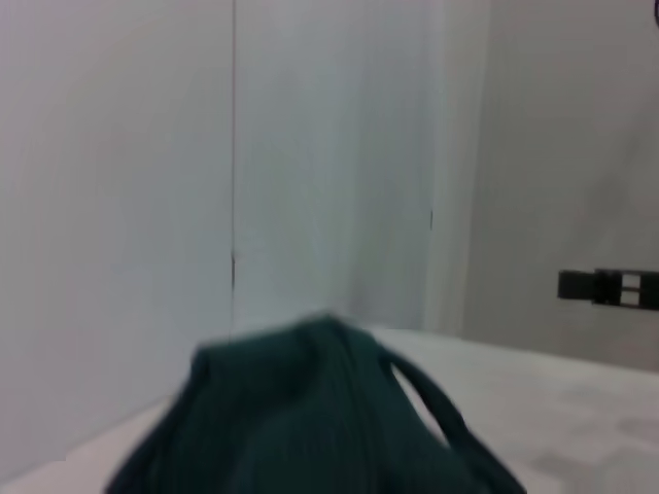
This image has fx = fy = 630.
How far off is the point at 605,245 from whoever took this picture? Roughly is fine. Roughly 54 in.
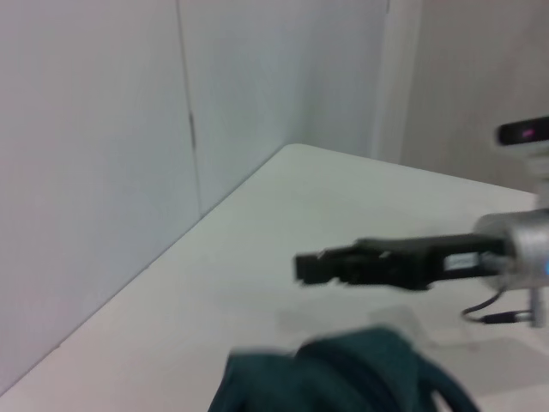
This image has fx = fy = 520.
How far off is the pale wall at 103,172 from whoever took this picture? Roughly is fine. Roughly 19 in.
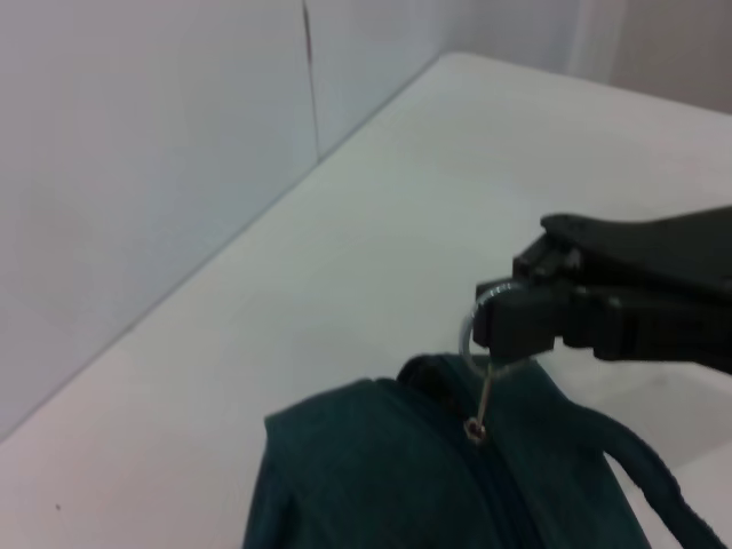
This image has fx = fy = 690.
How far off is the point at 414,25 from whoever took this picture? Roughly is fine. Roughly 27 in.
